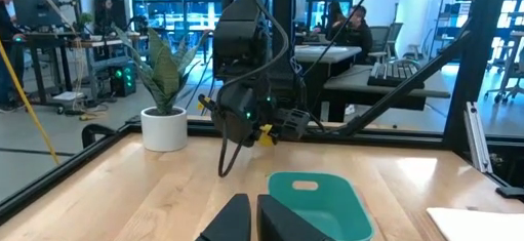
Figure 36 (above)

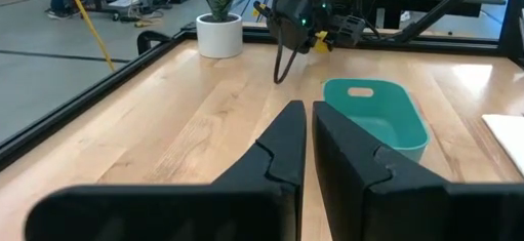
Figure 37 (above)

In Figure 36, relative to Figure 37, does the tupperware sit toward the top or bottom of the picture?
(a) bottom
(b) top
a
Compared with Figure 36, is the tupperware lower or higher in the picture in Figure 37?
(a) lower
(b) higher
b
